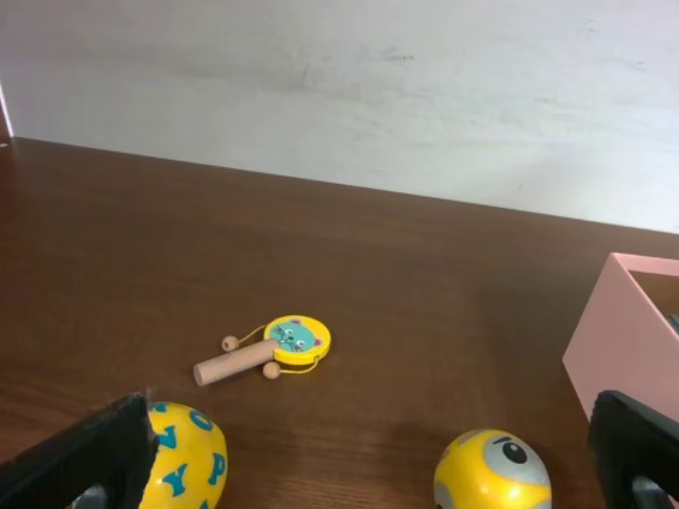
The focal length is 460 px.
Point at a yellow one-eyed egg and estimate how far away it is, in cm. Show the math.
Position in the image: (490, 472)
Edge pixels: (436, 469), (545, 469)
Apparent size = 545 - 436 = 109 px
Actual size: about 5.3 cm
Distance = focal length * actual size / apparent size = 460 * 5.3 / 109 = 22.4 cm
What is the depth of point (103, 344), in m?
0.33
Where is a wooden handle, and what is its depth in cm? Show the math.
Position in the image: (231, 362)
Edge pixels: (196, 376), (277, 347)
Apparent size = sqrt((277 - 196)^2 + (376 - 347)^2) = 86 px
Actual size: about 5.7 cm
Distance = focal length * actual size / apparent size = 460 * 5.7 / 86 = 30.5 cm
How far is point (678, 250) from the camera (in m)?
0.58
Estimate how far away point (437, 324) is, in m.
0.40
